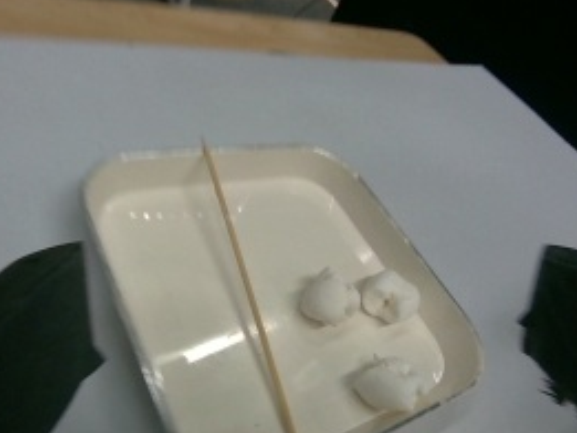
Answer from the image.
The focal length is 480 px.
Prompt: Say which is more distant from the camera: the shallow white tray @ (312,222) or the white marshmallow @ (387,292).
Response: The shallow white tray, I'd say.

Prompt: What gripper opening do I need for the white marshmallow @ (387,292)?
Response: The white marshmallow @ (387,292): about 1.0 inches.

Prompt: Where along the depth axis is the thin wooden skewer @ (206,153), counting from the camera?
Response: The camera is 9.3 inches from the thin wooden skewer @ (206,153).

